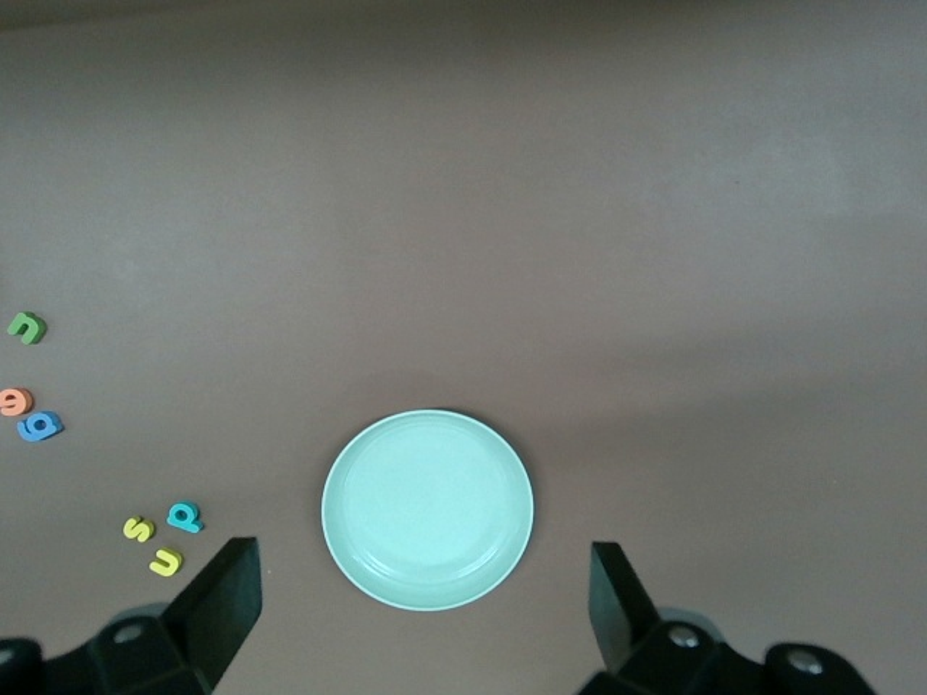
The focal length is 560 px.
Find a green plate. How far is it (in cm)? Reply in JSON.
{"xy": [428, 507], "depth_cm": 54.4}
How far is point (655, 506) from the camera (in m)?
0.556
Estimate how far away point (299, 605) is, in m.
0.558
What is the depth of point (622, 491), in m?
0.553
